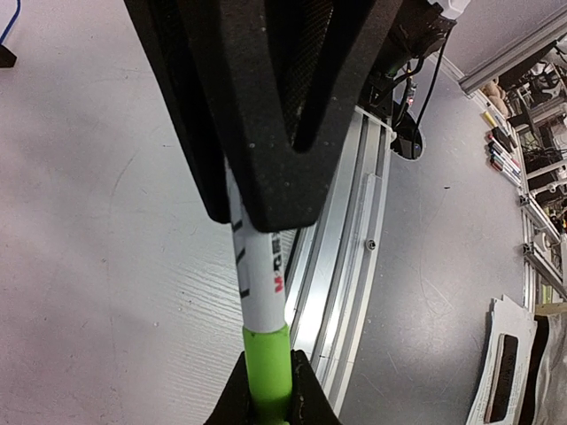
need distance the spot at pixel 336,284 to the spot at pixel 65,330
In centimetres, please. About 24.6 centimetres.
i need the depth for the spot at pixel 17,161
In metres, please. It's about 0.199 metres away.
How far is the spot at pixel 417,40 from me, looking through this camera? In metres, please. I'd estimate 0.303 metres.
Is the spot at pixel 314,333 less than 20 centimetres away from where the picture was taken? nope
